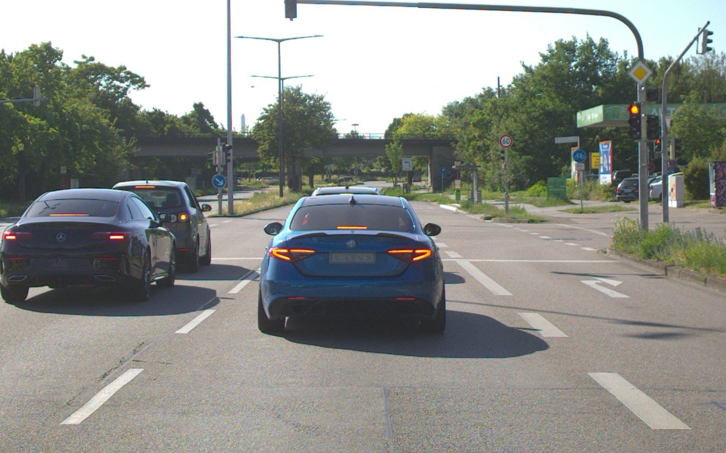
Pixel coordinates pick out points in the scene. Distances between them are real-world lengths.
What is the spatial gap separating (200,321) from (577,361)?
16.6ft

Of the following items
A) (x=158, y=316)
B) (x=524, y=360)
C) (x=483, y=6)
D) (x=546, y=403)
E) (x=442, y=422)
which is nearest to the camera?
(x=442, y=422)

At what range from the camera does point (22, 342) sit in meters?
15.2

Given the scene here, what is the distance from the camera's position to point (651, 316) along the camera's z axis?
18757mm

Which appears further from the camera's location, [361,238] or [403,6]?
[403,6]

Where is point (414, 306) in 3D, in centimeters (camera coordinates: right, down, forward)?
(50, 77, 1523)

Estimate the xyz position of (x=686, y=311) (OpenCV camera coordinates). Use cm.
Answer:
(399, 104, 1939)

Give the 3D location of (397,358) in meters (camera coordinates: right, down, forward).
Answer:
(0.30, 1.17, 13.98)

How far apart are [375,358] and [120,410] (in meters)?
3.65

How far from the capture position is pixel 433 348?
582 inches

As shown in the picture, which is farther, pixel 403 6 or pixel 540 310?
pixel 403 6

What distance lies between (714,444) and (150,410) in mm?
3787

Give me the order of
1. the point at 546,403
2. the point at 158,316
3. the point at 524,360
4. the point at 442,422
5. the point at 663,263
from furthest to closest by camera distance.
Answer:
1. the point at 663,263
2. the point at 158,316
3. the point at 524,360
4. the point at 546,403
5. the point at 442,422

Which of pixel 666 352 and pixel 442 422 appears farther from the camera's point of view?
pixel 666 352

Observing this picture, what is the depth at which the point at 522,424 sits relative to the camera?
10192 mm

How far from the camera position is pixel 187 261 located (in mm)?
23213

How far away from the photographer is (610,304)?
2023 centimetres

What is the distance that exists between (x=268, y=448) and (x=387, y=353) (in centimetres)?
536

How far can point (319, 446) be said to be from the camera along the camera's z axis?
9.18 metres

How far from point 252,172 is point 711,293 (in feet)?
162

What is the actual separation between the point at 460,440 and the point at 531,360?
447cm

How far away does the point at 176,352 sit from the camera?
47.1 feet

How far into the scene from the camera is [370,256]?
1529 centimetres
